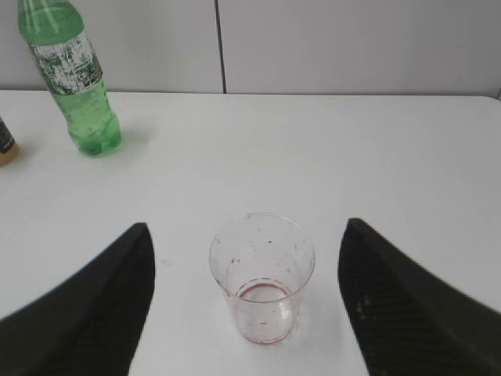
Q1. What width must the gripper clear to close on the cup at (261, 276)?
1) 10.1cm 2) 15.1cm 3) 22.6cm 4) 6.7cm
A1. 4

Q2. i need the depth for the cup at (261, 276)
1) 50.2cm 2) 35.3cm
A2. 2

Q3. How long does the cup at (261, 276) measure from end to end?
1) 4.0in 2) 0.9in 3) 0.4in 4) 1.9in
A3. 1

